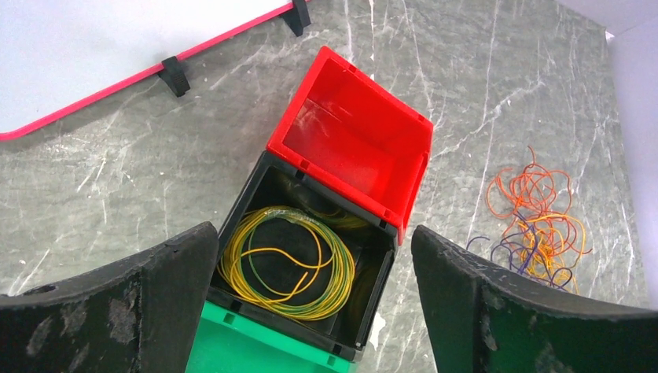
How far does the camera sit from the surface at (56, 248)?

0.266 m.

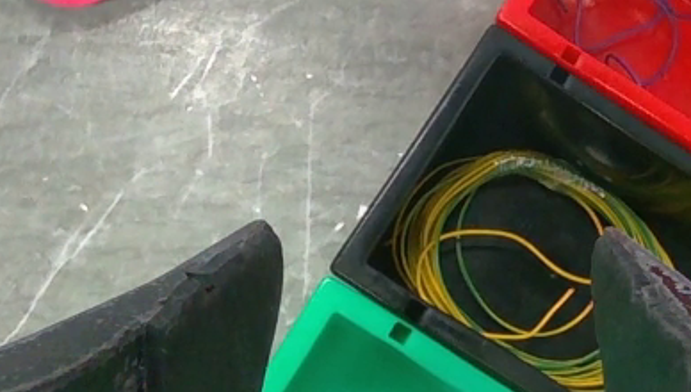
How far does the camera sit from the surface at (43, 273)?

0.369 m.

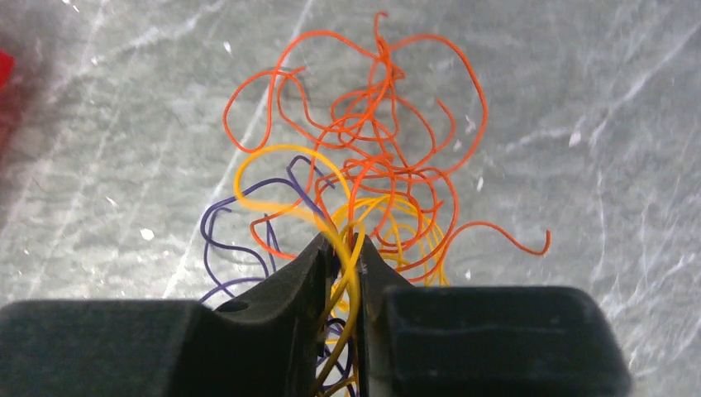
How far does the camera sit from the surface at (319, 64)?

0.228 m.

